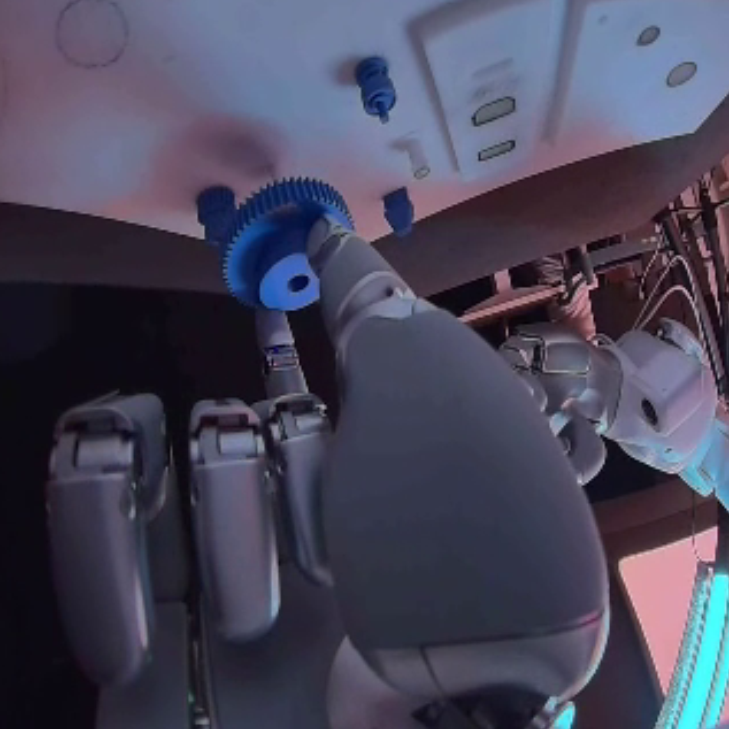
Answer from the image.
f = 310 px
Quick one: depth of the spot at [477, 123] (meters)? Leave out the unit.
0.137
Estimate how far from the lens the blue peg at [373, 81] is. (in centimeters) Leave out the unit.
10.1
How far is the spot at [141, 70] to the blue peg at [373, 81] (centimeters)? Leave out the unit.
8.4
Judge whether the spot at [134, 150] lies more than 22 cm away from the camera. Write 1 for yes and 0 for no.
0
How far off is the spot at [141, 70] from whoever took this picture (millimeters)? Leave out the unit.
68
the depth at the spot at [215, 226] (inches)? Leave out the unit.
5.7
